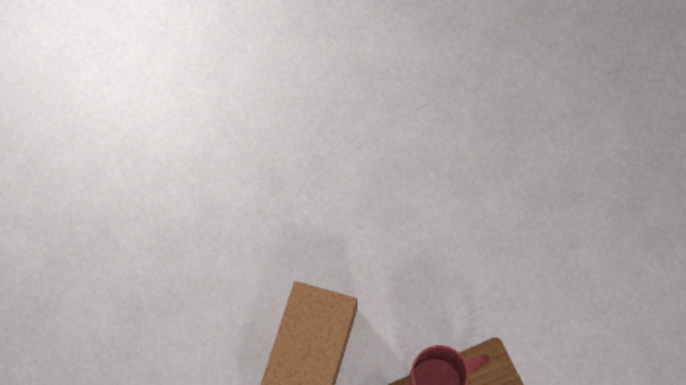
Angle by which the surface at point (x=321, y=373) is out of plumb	90 deg
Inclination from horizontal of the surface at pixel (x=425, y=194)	0 deg
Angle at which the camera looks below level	68 deg
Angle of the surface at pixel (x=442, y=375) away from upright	90 deg
